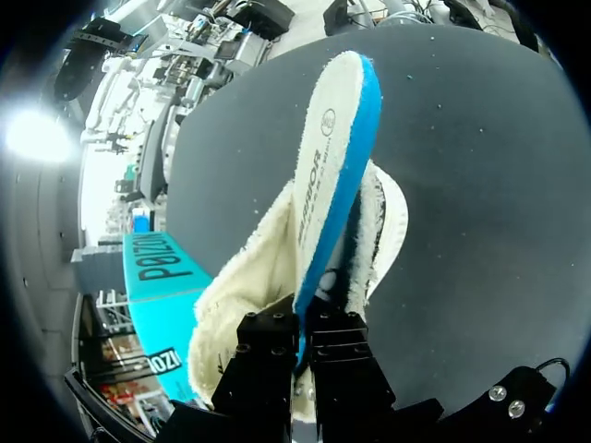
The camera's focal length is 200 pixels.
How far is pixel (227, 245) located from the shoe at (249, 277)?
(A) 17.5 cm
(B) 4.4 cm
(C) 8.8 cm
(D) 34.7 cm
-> A
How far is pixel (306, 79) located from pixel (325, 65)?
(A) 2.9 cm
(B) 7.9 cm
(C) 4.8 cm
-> A
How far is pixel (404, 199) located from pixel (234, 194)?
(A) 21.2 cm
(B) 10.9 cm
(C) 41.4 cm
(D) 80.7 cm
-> A
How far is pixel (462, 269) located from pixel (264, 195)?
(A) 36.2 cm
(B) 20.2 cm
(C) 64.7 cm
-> B
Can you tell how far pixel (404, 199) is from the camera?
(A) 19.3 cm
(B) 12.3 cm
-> B
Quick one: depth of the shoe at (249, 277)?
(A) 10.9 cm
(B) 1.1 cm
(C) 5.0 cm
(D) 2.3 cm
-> A
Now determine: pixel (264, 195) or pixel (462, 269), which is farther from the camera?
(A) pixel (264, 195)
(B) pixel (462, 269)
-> A
